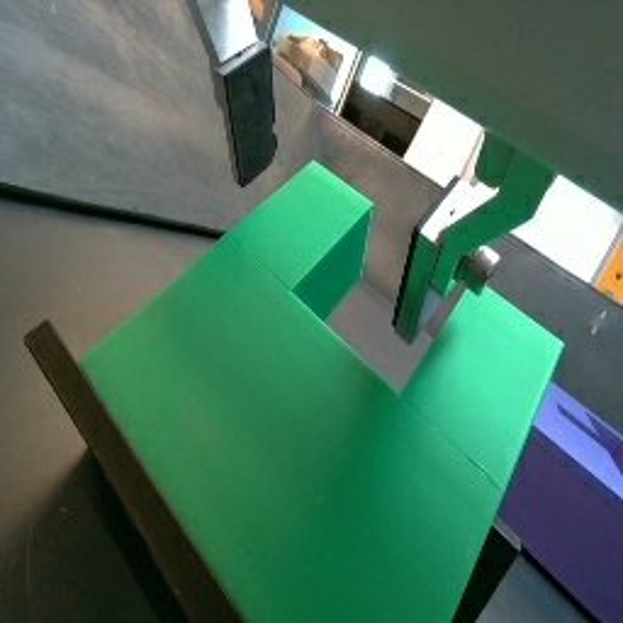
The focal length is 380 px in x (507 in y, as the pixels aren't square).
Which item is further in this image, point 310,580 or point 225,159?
point 225,159

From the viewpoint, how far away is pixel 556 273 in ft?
1.566

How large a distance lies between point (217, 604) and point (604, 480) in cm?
22.7

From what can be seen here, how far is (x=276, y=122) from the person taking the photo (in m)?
0.498

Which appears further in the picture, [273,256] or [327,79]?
[327,79]

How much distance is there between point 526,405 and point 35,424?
0.501ft

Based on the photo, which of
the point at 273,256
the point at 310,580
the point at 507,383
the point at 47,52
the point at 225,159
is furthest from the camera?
the point at 225,159

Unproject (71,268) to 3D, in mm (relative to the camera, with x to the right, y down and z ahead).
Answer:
(-124, -17, 200)

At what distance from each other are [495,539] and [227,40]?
147mm

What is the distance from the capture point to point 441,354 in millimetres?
116

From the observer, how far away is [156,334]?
117mm

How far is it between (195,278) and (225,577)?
7.0 centimetres

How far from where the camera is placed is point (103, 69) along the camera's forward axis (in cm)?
27.8

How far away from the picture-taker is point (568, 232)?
0.553 m

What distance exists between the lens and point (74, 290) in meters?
0.187

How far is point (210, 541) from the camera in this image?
0.297 ft

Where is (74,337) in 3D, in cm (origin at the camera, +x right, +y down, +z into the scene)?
(-9.9, 0.8, 16.2)

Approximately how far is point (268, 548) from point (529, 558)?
0.207 m

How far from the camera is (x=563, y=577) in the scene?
0.697ft

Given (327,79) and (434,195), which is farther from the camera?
(327,79)

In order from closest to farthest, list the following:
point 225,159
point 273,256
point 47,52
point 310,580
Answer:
point 310,580 < point 273,256 < point 47,52 < point 225,159

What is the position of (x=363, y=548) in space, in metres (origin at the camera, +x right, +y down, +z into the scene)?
(0.014, 0.043, 0.090)

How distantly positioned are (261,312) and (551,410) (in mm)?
264
